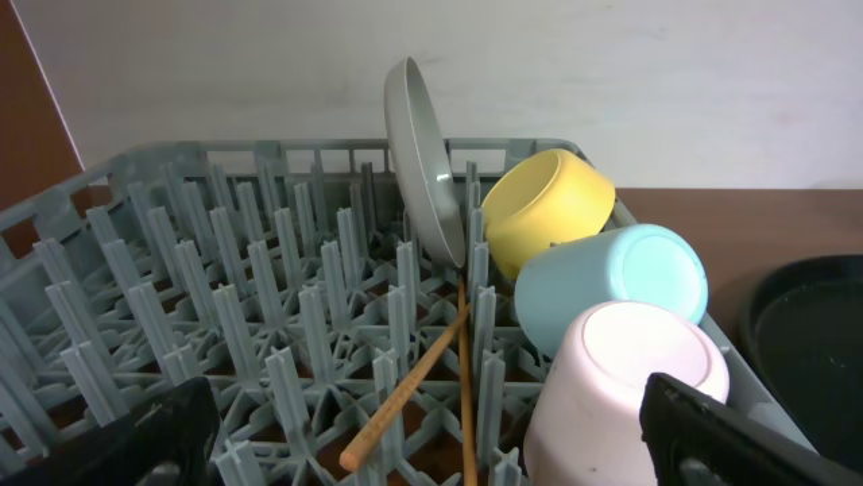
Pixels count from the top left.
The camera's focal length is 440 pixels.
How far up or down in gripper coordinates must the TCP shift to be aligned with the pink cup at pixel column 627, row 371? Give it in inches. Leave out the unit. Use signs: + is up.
-1.5
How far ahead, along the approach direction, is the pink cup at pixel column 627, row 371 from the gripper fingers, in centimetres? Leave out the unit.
5.0
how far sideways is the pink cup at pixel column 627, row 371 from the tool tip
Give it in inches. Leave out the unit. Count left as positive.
-2.8
